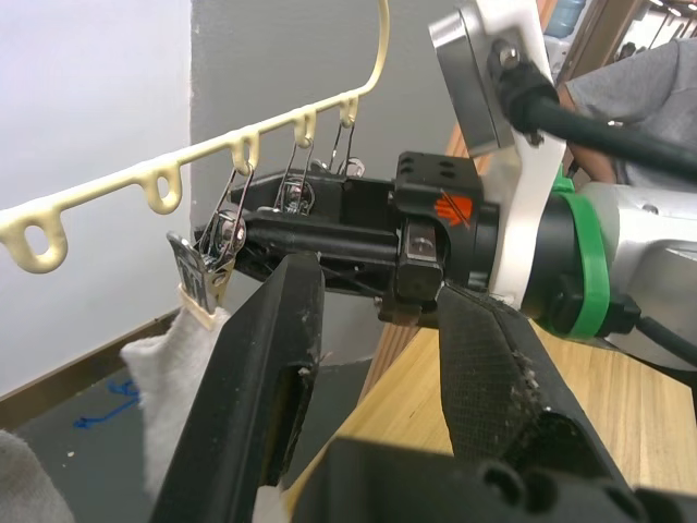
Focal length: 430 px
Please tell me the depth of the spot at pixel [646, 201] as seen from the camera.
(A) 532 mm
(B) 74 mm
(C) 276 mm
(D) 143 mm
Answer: D
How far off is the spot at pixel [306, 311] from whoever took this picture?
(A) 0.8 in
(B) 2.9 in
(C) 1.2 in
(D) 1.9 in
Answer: B
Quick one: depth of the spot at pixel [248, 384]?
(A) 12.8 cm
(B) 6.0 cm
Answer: B
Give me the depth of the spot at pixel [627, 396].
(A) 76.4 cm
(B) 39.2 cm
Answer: B
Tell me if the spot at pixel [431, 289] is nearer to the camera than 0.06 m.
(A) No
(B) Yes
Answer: A
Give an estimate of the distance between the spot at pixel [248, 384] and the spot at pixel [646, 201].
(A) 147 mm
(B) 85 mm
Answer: A
